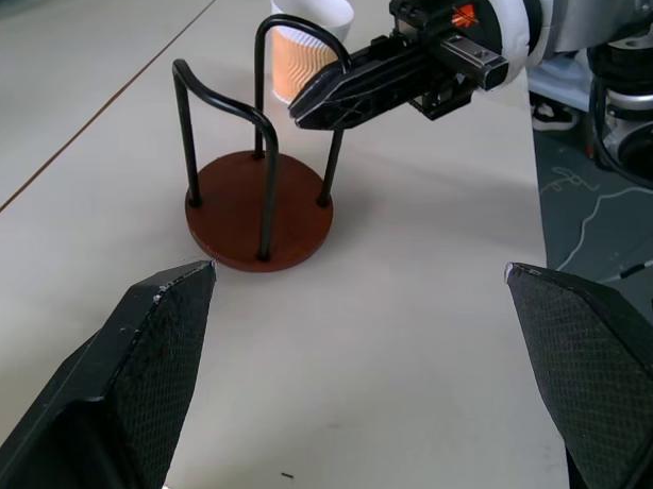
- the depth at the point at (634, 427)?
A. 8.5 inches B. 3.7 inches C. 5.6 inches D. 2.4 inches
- D
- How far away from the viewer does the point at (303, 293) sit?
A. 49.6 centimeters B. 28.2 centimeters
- B
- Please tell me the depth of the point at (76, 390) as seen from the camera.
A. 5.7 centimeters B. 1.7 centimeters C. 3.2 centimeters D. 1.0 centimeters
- A
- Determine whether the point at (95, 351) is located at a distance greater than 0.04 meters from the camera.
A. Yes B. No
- A
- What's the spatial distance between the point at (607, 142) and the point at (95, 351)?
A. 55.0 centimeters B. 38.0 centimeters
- B
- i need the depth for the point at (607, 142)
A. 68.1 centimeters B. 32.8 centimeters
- B
